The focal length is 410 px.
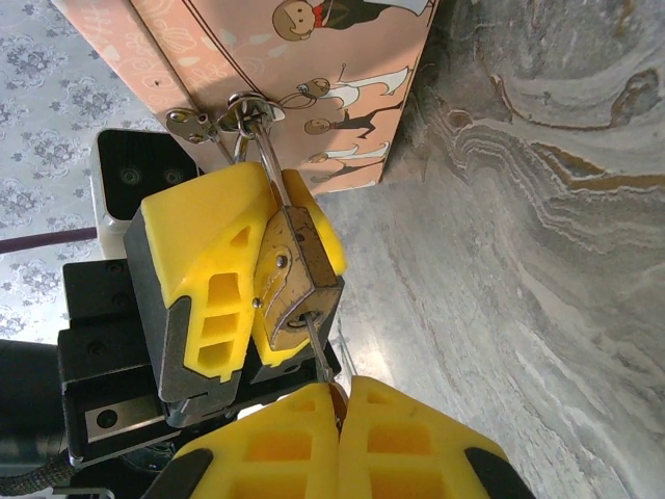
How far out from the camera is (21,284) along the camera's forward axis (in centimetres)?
57.1

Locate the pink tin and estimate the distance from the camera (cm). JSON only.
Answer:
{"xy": [313, 62], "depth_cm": 11.6}

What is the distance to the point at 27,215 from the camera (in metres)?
0.560

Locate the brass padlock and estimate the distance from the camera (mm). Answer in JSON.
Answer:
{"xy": [296, 276], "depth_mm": 93}

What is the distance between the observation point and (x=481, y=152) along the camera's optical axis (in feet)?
0.384

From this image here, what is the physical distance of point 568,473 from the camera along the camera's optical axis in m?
0.099

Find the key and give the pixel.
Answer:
[317,348]

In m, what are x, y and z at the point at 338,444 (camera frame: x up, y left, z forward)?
(-0.031, -0.001, 0.065)

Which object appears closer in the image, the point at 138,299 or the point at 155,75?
the point at 155,75

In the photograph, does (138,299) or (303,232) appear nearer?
(303,232)

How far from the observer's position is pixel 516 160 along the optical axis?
0.331ft

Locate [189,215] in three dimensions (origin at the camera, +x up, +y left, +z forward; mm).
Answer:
(9, 38, 107)

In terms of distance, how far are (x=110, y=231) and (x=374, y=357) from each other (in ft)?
0.832

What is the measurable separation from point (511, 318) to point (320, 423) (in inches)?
2.75

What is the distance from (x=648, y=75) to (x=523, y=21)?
37 millimetres

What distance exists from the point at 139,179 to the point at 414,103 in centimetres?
12.2

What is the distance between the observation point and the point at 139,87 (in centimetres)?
11.0

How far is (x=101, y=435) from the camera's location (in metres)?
0.129

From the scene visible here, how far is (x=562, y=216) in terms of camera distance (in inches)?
3.43

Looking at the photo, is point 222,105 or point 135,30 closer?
point 135,30
